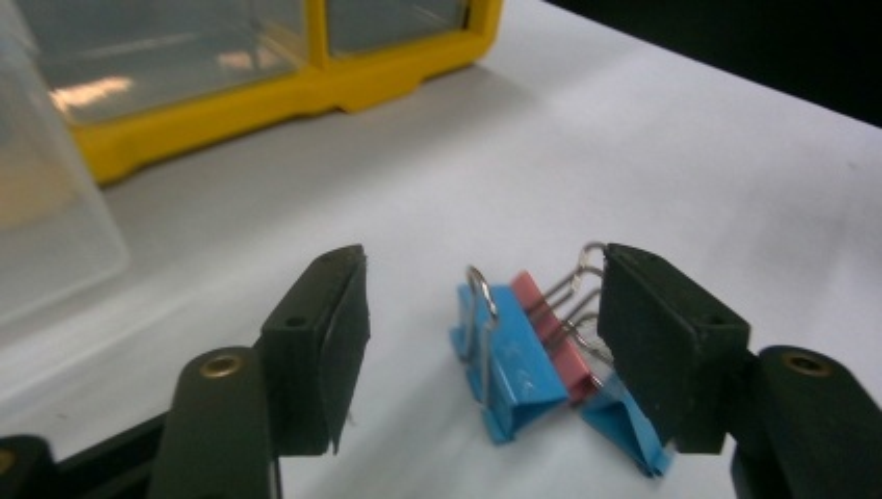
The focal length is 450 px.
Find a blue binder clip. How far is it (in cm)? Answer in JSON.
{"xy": [519, 389], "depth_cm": 12.1}
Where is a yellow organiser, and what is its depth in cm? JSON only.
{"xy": [173, 73], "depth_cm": 19.4}
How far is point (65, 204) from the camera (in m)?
0.11
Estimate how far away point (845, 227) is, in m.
0.24
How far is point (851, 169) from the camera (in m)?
0.28
